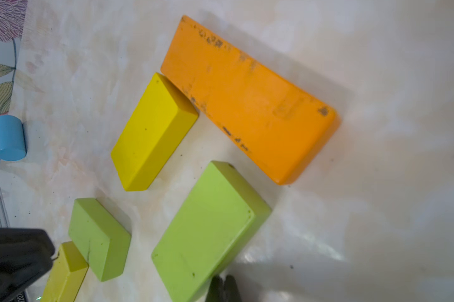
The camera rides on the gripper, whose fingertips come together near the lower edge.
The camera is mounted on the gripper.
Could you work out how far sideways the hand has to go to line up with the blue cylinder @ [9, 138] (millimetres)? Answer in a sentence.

The lateral move that lines the hand up with the blue cylinder @ [9, 138] is 300 millimetres left.

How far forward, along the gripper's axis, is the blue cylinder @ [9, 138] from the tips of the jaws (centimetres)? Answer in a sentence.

Only counting the approach direction, the blue cylinder @ [9, 138] is forward of the fingertip plane by 21.1 centimetres.

